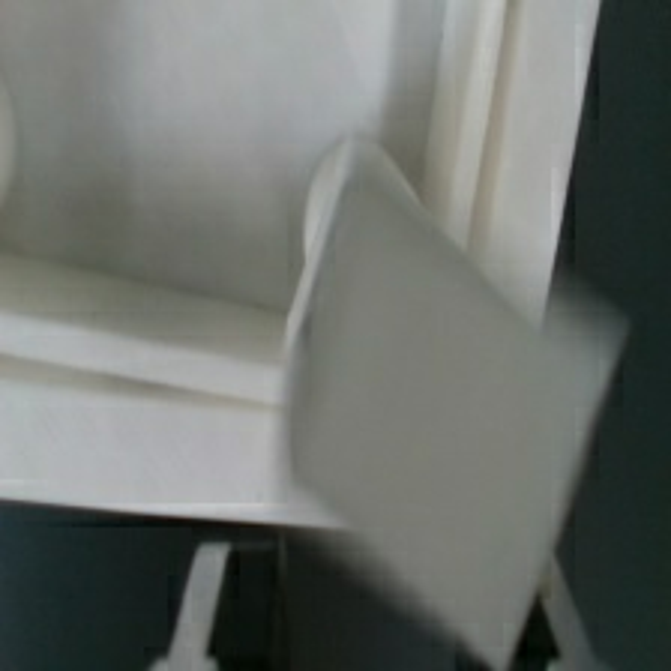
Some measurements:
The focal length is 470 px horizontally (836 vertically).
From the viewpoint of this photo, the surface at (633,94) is 0.16 m away.
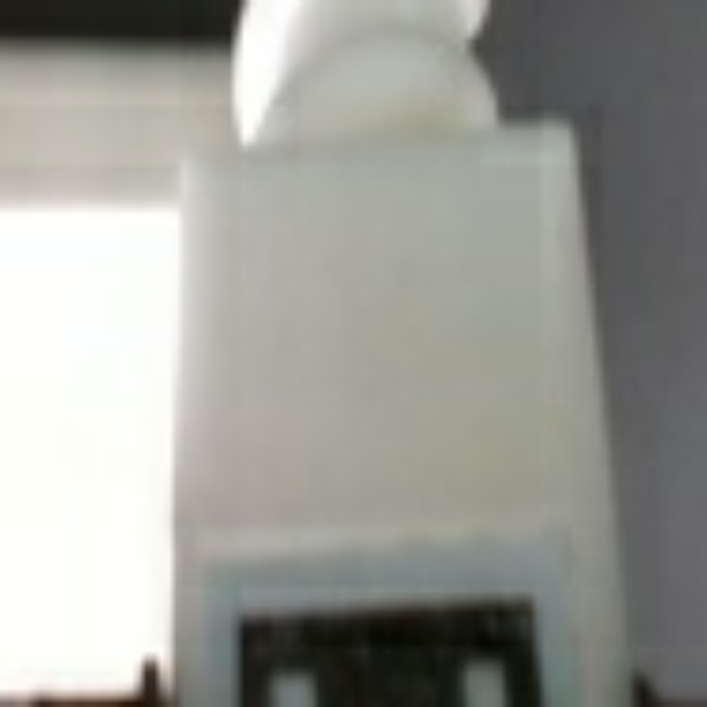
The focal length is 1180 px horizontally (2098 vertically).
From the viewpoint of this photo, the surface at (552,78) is 0.20 m away.
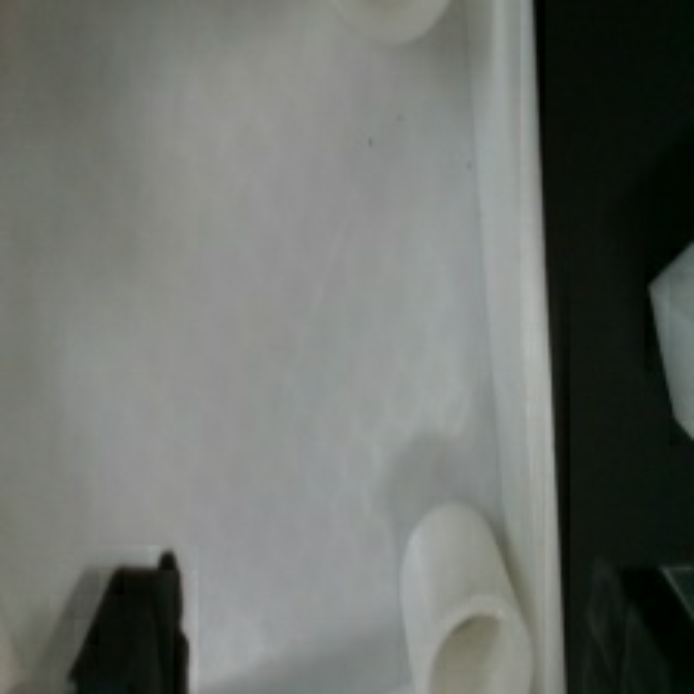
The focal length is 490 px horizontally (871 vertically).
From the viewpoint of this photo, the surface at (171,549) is 0.15 m away.
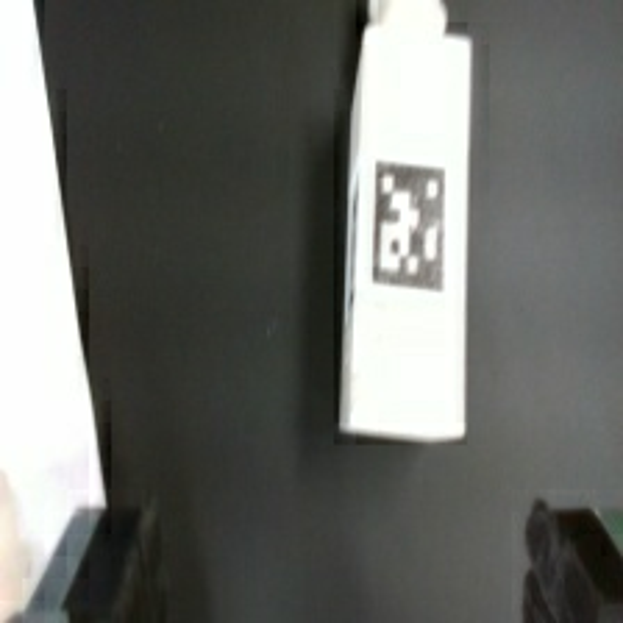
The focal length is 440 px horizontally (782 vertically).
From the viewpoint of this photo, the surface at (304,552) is 0.14 m away.
